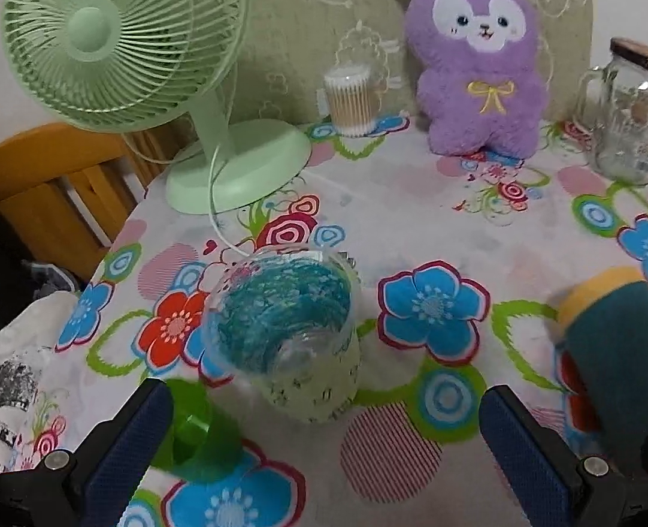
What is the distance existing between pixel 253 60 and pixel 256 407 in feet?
1.28

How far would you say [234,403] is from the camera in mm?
211

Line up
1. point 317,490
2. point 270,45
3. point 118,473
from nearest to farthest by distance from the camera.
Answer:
point 118,473, point 317,490, point 270,45

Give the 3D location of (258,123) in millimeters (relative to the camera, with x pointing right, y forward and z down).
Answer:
(-81, 430, -174)

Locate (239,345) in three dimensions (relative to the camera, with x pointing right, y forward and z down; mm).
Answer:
(-45, 188, 43)

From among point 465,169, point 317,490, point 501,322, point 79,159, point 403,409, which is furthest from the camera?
point 79,159

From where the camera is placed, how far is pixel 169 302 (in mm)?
281

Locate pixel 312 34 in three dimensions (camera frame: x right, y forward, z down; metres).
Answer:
(-0.013, 0.368, -0.266)

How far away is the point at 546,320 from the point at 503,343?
0.04 m

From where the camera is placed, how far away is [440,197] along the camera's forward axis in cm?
30.7

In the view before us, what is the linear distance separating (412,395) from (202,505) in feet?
0.45

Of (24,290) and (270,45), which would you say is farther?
(24,290)

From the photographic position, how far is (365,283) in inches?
10.14

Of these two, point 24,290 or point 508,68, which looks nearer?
point 508,68

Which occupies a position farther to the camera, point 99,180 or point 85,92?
point 99,180

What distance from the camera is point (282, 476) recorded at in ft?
0.57

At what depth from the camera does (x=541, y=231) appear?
259 millimetres

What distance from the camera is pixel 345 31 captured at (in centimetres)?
36.1

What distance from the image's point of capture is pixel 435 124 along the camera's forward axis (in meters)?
0.34

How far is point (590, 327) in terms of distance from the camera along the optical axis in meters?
0.15

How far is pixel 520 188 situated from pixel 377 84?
0.21m

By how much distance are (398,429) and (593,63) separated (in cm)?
46.6

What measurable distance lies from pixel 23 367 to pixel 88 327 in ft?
0.81
